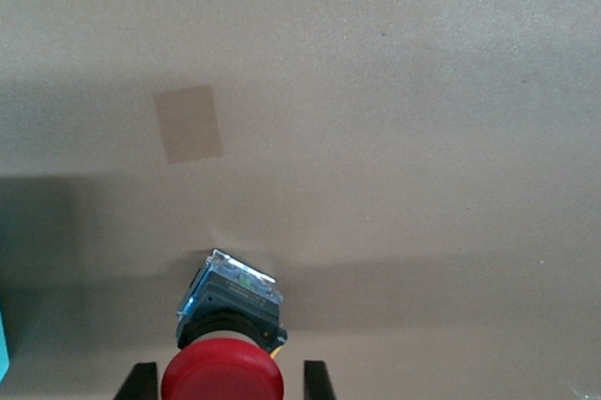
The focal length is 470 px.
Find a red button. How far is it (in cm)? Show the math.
Position in the image: (223, 385)
Opposite edges: (162, 391), (283, 391)
Apparent span = 283 - 162 = 121 px
Real span ≈ 3.7 cm
Depth = focal length × real span / apparent span = 470 × 3.7 / 121 = 14.4 cm
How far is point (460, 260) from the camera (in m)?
0.21
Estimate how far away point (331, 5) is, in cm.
18.0
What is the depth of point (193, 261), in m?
0.21
